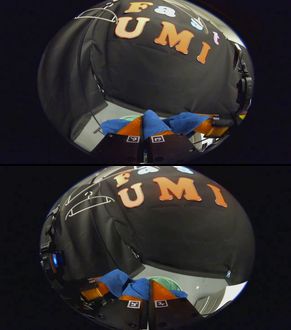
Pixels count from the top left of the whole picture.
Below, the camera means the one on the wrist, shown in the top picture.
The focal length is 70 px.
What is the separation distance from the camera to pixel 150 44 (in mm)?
528

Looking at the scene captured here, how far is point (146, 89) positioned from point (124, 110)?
425 mm

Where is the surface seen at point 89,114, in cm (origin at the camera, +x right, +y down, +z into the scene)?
(-63.3, 40.8, 56.6)

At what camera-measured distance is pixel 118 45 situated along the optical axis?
548mm

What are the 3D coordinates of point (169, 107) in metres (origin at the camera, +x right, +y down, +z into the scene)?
(0.316, 0.368, 0.852)

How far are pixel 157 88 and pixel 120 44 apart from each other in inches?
23.15

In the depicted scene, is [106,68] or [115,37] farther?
[106,68]

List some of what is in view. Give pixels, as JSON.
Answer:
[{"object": "blue corduroy jacket", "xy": [152, 124]}, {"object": "rack pole", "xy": [79, 68]}]

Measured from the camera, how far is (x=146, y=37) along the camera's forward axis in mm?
499

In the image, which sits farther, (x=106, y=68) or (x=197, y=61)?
(x=106, y=68)

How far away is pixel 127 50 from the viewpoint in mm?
566

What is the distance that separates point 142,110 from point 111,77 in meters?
0.580

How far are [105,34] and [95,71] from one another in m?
0.469

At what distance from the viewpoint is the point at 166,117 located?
2.906 feet

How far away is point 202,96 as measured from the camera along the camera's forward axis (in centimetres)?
71.6

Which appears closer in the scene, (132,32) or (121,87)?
(132,32)

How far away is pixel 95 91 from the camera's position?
66.3cm

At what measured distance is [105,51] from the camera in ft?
1.920
